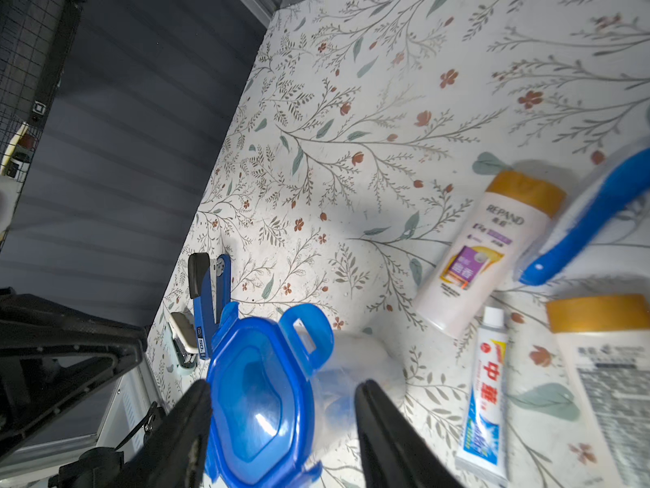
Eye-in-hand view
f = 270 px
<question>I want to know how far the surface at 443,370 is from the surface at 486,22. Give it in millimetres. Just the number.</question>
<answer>297</answer>
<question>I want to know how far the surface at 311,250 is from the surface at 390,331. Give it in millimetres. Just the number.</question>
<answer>127</answer>
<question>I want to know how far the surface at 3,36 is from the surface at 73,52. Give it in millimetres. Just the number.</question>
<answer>78</answer>
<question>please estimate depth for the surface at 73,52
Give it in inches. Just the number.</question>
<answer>14.6</answer>
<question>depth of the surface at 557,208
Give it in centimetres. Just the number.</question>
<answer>20.6</answer>
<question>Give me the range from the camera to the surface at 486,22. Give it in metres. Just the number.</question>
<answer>0.278</answer>
